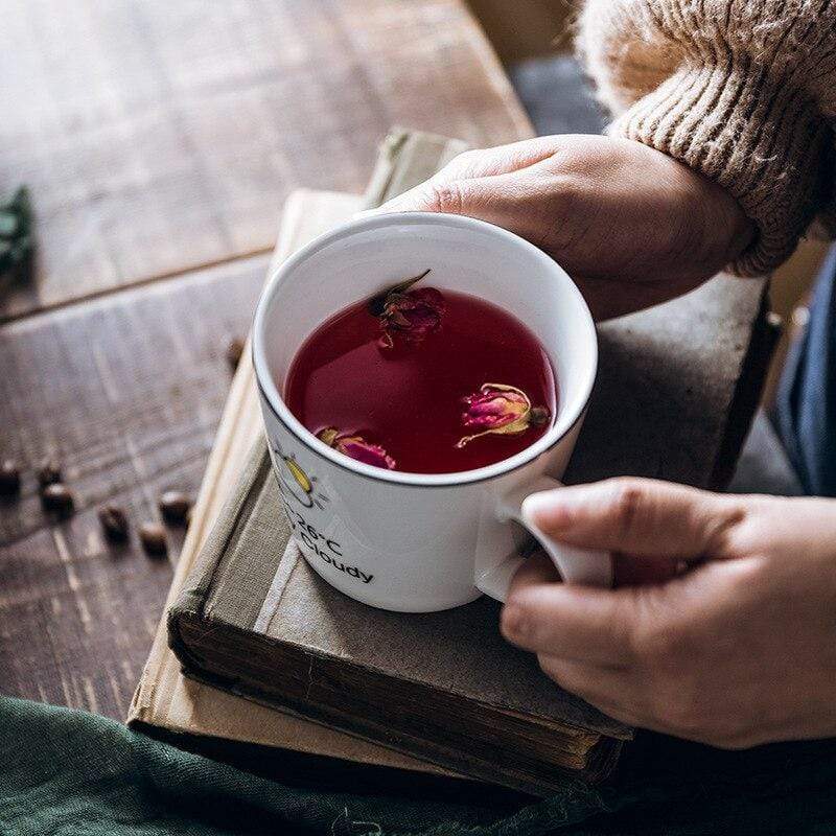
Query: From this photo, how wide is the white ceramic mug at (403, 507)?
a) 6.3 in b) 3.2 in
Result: b)
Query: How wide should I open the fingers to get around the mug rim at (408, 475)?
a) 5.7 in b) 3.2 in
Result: b)
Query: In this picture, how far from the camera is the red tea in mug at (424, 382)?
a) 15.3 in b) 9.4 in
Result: a)
